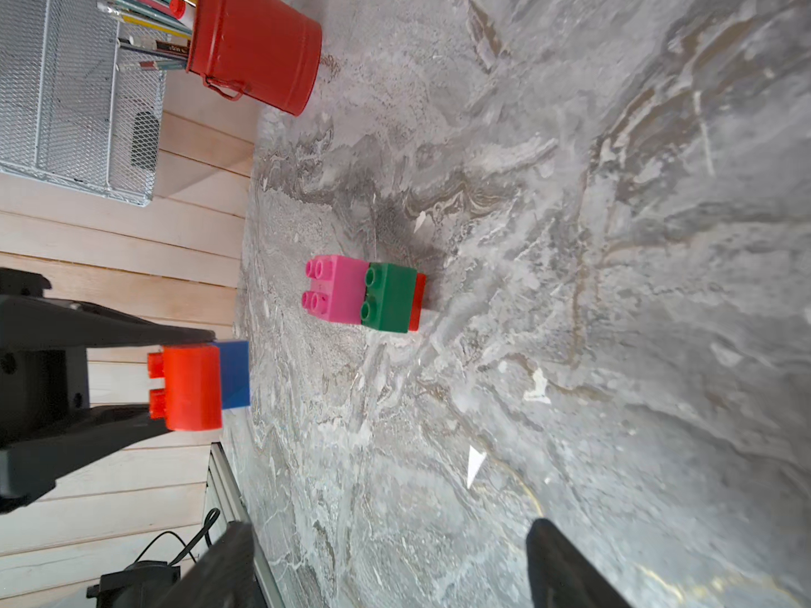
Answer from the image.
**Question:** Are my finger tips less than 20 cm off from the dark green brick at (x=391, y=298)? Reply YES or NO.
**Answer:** YES

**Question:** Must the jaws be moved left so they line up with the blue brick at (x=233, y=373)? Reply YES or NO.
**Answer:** YES

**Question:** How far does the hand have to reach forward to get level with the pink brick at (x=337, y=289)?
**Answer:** Looking down the gripper's axis, the fingertips are behind the pink brick at (x=337, y=289) by 11.7 cm.

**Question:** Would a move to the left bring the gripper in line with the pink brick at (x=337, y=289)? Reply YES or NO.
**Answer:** YES

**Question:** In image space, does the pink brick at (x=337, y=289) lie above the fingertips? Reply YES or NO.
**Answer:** YES.

